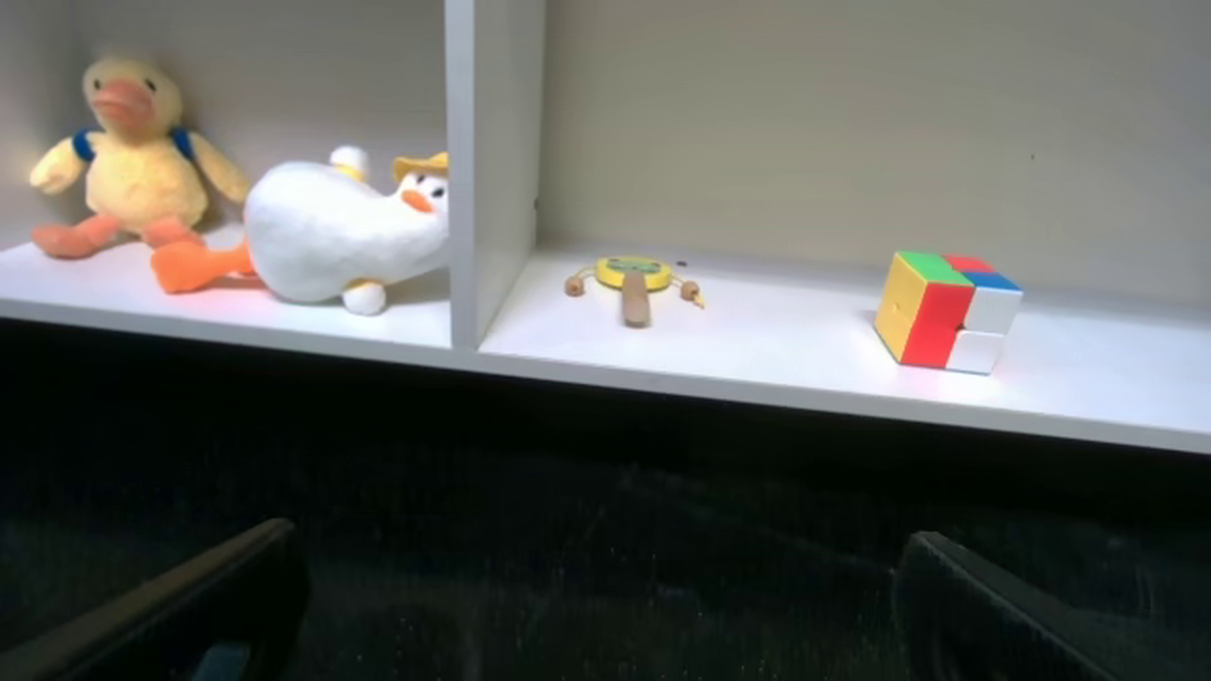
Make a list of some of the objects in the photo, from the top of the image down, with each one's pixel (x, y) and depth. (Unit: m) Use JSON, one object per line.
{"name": "yellow duck plush toy", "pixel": [142, 167], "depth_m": 0.388}
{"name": "white duck plush toy", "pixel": [316, 233], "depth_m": 0.315}
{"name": "yellow rattle drum", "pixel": [636, 277], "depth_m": 0.400}
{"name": "colorful puzzle cube", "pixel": [954, 313], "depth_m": 0.322}

